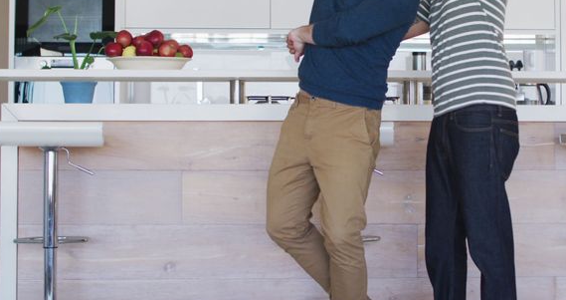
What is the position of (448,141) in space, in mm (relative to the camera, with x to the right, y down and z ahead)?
(445, -23, 2749)

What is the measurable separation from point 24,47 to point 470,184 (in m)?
3.08

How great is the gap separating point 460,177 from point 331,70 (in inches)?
17.5

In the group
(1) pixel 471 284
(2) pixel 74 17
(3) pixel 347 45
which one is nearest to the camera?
(3) pixel 347 45

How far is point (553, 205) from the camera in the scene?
3.34m

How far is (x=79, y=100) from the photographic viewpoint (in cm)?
346

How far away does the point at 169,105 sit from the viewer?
3.34 meters

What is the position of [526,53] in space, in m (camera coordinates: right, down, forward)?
(1.28, -0.51, 5.32)

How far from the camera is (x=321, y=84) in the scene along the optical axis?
2743mm

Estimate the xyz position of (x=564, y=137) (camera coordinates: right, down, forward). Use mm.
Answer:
(890, -39, 3198)

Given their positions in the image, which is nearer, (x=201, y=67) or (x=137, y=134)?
(x=137, y=134)

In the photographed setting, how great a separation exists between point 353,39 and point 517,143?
528mm

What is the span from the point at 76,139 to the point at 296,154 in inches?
28.3

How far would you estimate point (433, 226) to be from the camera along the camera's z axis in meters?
2.83

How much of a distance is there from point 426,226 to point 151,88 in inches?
105

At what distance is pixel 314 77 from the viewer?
9.06ft

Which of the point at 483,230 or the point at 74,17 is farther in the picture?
the point at 74,17

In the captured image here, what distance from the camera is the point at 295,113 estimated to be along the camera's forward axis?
9.24 ft

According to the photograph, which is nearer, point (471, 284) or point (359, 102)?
point (359, 102)

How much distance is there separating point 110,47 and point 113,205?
1.66ft

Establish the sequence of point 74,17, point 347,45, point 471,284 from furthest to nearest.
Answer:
1. point 74,17
2. point 471,284
3. point 347,45

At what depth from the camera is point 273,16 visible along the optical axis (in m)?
5.26

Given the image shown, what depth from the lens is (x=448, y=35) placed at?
274cm
